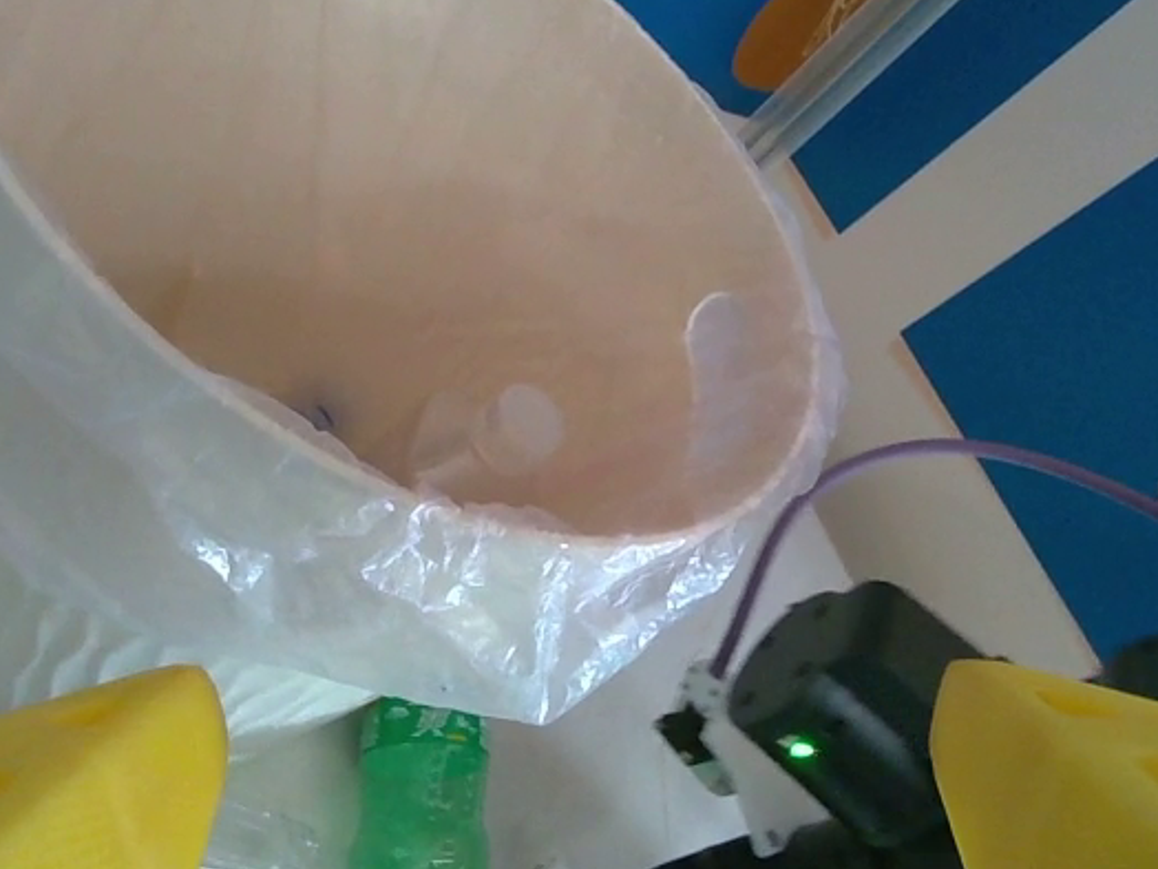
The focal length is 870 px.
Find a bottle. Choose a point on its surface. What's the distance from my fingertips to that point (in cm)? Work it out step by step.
Where the fingertips would meet: pixel (577, 709), depth ≈ 9.4 cm
Bottle: pixel (420, 841), depth ≈ 37.1 cm
Forward = object depth − fingertip depth = 37.1 − 9.4 = 27.7 cm
Right of the fingertips ≈ -6.3 cm
Down from the fingertips ≈ 16.1 cm
Distance = √(forward² + right² + down²) = √(27.7² + (-6.3)² + 16.1²) = 32.7 cm
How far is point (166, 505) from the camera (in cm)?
15.6
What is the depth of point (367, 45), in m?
0.350
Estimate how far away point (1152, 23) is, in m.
0.635
